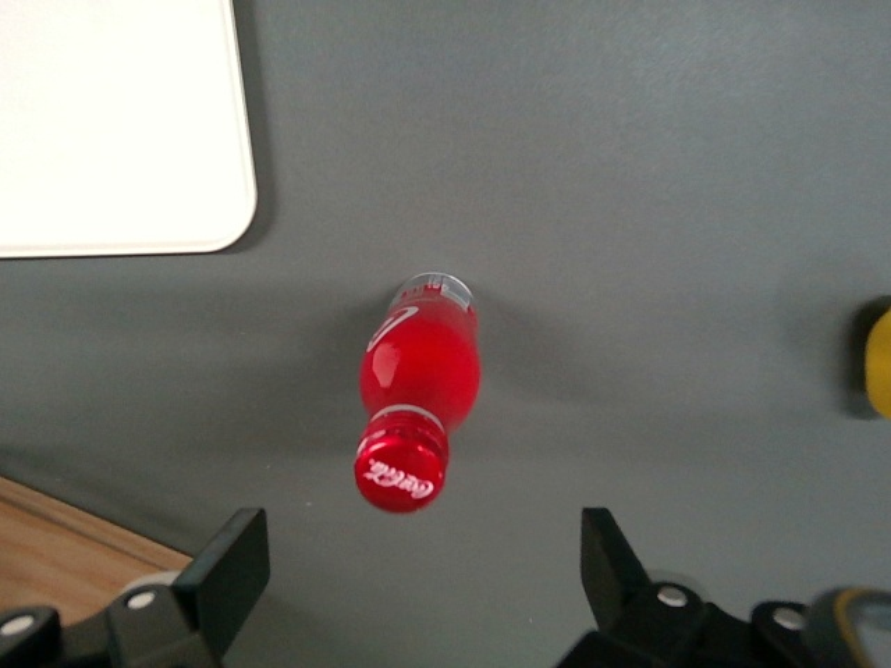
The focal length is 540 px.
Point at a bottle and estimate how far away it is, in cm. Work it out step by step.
Location: (419, 372)
Opposite edges: (359, 373), (470, 410)
Apparent size = √((470 − 359)² + (410 − 373)²) = 117 px
Actual size ≈ 4.7 cm
Distance from the camera = focal length × actual size ÷ apparent size = 540 × 4.7 ÷ 117 = 21.7 cm
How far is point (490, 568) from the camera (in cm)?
38.7
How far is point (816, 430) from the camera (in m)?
0.355
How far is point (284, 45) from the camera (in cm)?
28.5
